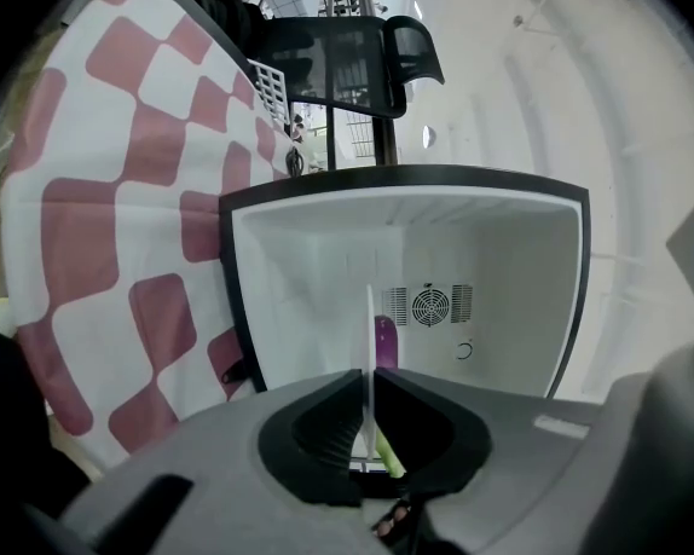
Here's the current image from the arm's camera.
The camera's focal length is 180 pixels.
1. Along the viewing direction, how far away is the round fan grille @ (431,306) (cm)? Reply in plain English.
The range from the camera to the round fan grille @ (431,306) is 37.6 cm.
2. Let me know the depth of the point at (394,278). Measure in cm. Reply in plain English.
The picture puts the point at (394,278) at a depth of 38.6 cm.
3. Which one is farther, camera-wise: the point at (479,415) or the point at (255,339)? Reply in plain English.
Of the point at (479,415) and the point at (255,339), the one sitting further away is the point at (255,339).
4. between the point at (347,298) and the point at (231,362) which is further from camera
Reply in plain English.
Measured from the camera, the farther of the point at (347,298) and the point at (231,362) is the point at (347,298).
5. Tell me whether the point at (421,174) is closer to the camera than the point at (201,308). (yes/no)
yes
